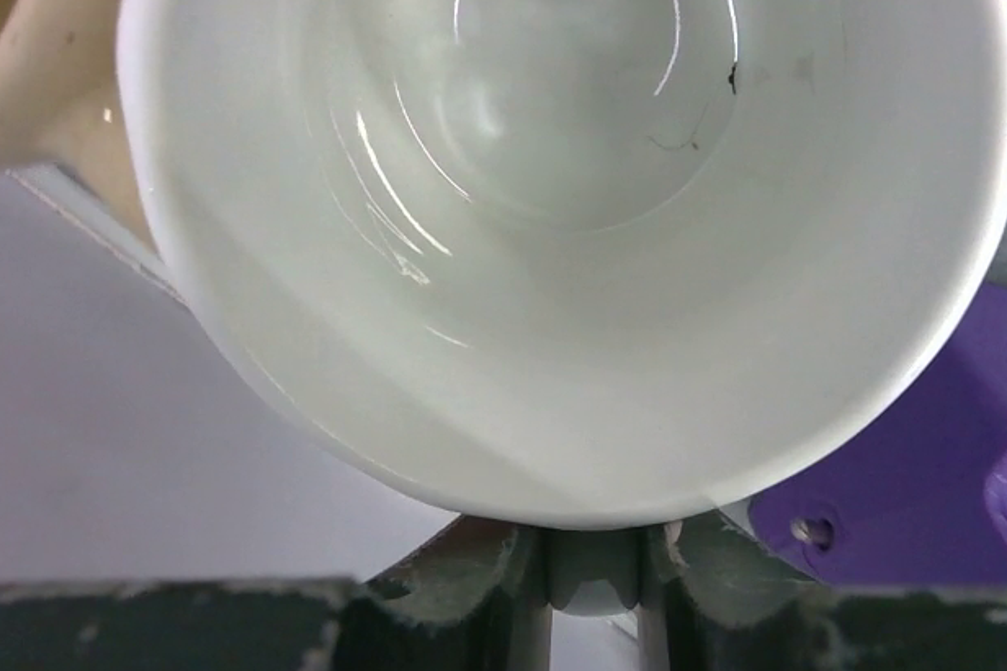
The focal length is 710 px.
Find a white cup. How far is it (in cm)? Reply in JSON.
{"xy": [576, 210], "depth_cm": 13.8}
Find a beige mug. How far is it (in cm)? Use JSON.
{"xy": [8, 27], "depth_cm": 7.5}
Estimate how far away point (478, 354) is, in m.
0.107
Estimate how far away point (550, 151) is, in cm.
13.6
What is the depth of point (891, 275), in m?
0.086
